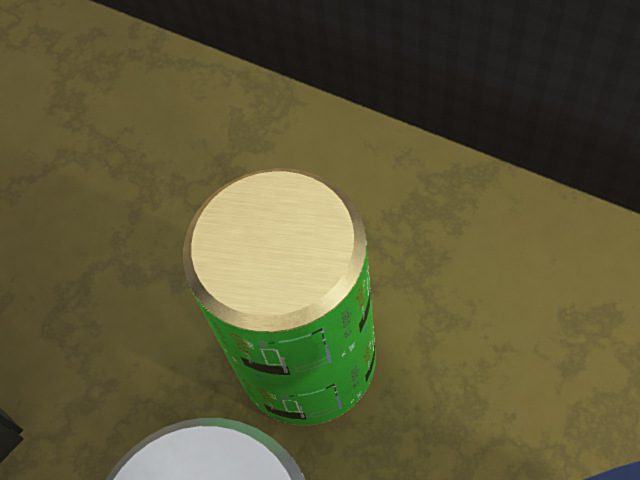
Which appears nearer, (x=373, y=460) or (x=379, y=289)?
(x=373, y=460)

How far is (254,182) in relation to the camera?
0.30m

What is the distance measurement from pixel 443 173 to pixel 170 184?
15.0 cm

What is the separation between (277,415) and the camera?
0.37 meters

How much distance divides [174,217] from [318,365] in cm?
16.2

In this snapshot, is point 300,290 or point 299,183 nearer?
point 300,290

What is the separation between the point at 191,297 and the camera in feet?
1.37

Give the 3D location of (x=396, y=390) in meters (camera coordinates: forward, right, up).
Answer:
(0.384, 0.036, -0.071)

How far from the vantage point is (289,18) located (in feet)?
2.09

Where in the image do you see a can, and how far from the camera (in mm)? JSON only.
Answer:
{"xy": [286, 291], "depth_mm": 278}

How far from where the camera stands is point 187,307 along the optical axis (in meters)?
0.41

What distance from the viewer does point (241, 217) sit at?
0.29m

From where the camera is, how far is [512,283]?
40.5cm

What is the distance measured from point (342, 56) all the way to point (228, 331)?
39.9cm

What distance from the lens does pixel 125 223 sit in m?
0.44

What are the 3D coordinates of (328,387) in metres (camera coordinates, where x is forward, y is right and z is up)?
(0.337, 0.004, -0.061)

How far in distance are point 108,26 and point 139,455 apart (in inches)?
12.93
